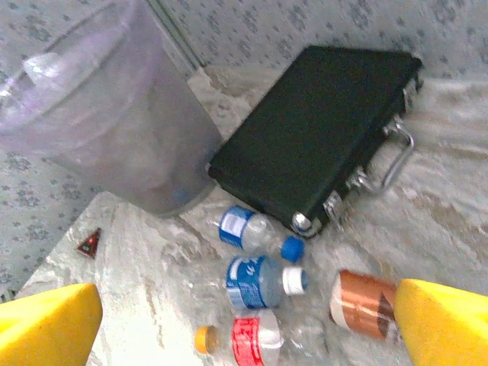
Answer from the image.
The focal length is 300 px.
Can I get the width of the black case?

Approx. 29.7 centimetres

So how far away from us is the black case in this picture?

Approx. 40.8 centimetres

